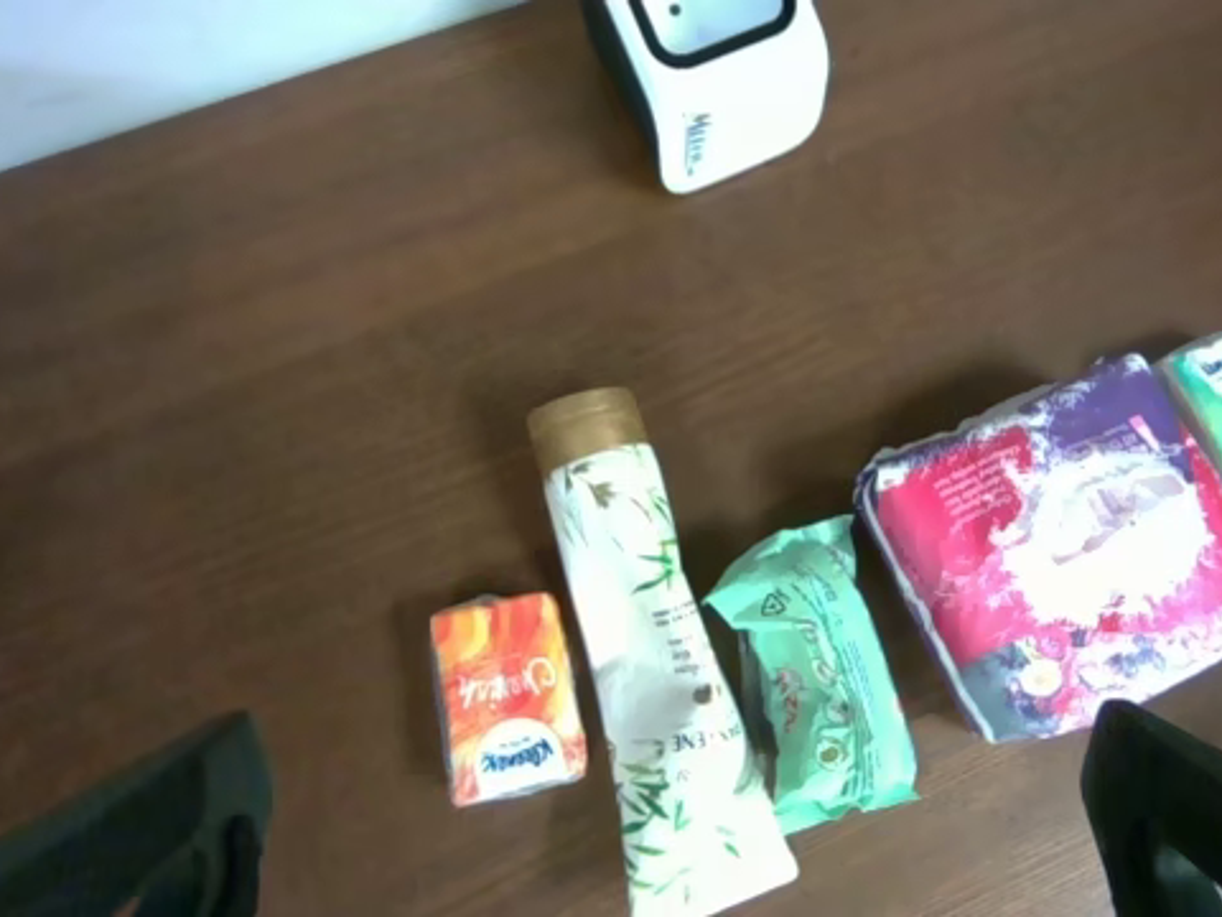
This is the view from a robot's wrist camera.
the small orange packet at pixel (512, 727)_width:
5.2 centimetres
the small orange packet at pixel (512, 727) major axis length:
7.7 centimetres
depth to the tube:
30.8 centimetres
